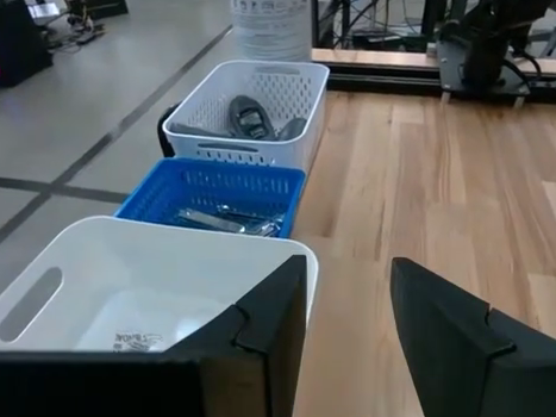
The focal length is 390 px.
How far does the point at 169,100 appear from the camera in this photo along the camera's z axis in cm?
259.0

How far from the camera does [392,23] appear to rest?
9.338 feet

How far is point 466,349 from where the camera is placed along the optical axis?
0.202ft

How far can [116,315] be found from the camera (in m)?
0.330

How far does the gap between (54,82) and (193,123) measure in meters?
3.024

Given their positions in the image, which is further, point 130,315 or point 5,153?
point 5,153

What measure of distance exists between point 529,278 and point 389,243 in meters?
0.126

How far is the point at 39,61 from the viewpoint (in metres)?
3.034

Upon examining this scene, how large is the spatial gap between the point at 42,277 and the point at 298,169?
0.227 meters

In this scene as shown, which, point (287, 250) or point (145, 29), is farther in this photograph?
point (145, 29)

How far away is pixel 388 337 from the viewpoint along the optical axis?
11.57 inches

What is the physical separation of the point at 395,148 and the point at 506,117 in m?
0.187

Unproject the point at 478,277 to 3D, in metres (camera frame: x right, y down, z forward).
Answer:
(0.179, 0.061, 0.327)

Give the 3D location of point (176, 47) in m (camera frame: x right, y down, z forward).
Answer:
(-0.843, -1.361, 3.353)

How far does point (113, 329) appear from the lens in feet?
1.050

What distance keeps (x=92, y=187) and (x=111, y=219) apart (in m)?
1.807

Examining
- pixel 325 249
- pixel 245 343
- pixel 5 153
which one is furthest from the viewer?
pixel 5 153

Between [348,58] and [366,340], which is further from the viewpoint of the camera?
[348,58]

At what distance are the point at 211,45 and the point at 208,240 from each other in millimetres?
3384

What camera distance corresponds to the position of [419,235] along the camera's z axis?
372 mm

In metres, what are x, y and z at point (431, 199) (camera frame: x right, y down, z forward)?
(0.169, -0.010, 0.410)

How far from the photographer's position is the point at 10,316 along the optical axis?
27.2 centimetres

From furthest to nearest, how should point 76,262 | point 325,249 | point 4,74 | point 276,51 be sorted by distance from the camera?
point 4,74 → point 276,51 → point 325,249 → point 76,262
